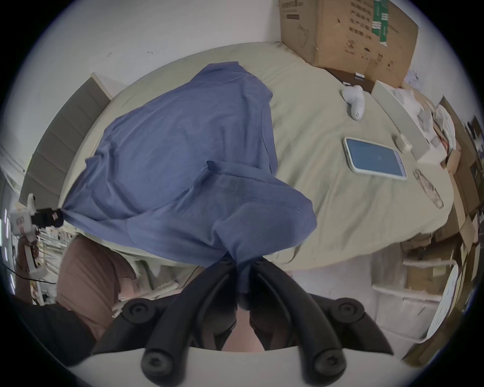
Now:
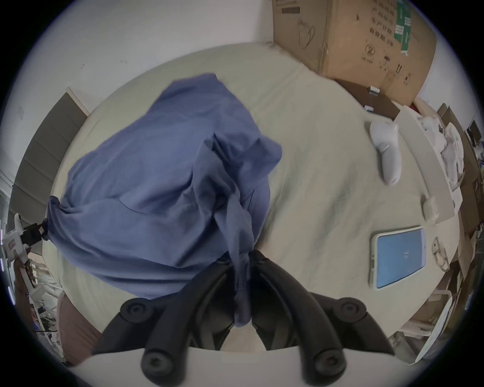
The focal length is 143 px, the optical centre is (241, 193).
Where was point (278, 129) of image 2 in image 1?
[277, 90]
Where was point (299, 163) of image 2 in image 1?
[290, 103]
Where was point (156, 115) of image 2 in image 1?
[197, 81]
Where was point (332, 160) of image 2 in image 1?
[311, 104]
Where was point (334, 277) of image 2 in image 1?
[317, 155]
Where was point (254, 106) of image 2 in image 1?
[263, 79]
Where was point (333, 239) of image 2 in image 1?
[313, 136]
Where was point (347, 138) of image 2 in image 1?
[324, 96]
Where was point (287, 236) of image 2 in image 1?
[283, 131]
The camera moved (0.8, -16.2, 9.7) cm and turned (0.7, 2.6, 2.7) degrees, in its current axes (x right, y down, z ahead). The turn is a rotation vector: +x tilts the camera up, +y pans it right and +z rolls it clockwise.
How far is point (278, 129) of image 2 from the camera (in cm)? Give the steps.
Match in image 1: (277, 90)
Lens distortion: too large to triangulate
Estimated depth ≈ 20.3 cm
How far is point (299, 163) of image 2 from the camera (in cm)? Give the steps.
Match in image 1: (290, 103)
Lens distortion: too large to triangulate
Estimated depth ≈ 17.9 cm
